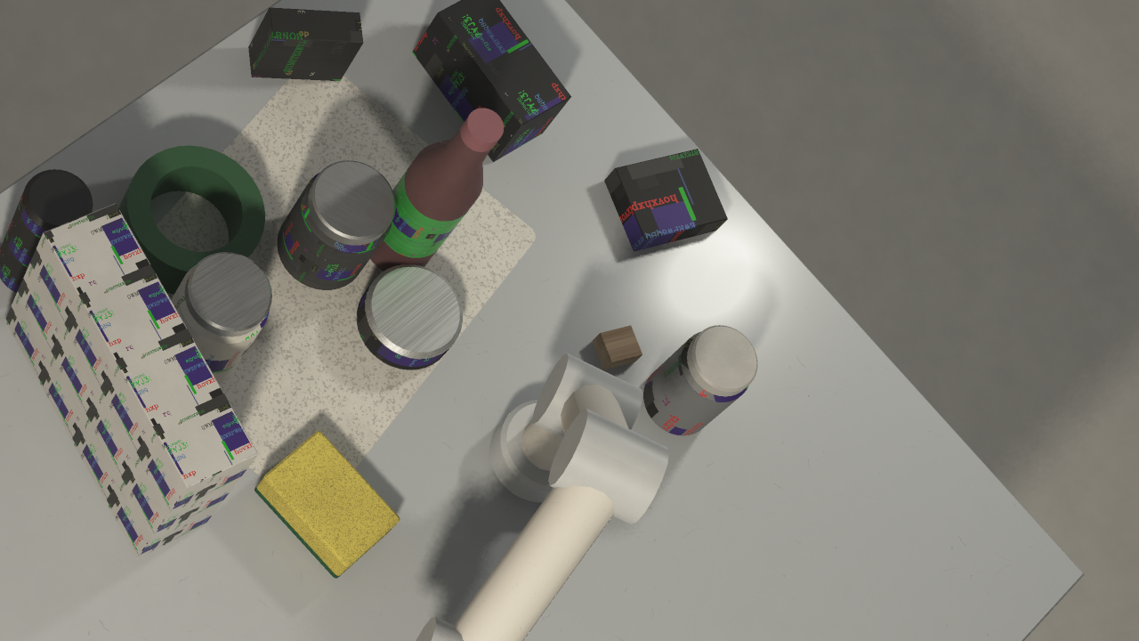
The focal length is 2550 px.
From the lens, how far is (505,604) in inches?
72.16

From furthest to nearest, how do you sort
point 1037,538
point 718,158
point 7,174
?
point 718,158, point 7,174, point 1037,538

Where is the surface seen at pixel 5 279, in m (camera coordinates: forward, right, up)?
(2.027, -0.448, 0.032)

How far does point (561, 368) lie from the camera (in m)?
2.029

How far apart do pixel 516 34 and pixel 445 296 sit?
0.815 ft

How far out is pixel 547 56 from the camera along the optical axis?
90.86 inches

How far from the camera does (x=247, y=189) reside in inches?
82.43

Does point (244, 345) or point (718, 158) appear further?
point (718, 158)

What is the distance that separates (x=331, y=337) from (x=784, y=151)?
4.979 ft

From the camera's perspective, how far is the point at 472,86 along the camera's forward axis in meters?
2.210

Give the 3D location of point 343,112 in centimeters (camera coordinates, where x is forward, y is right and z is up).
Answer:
(220.9, -19.5, 18.0)

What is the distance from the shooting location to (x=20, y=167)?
122.69 inches

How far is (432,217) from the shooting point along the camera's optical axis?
2.065 meters

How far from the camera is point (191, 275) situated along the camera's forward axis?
1960 millimetres

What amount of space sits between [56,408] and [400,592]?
0.312 m

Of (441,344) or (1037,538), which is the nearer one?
(441,344)

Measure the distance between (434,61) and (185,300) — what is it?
1.274 ft
